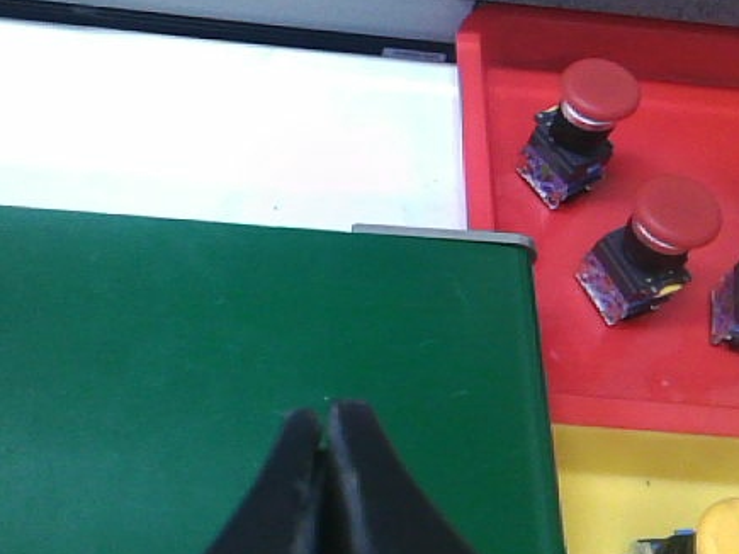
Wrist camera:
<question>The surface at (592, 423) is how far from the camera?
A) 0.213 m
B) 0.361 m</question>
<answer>B) 0.361 m</answer>
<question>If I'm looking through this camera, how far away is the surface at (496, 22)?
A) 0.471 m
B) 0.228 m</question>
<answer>A) 0.471 m</answer>
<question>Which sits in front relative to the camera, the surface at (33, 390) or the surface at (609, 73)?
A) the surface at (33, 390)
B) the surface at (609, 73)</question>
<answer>A) the surface at (33, 390)</answer>
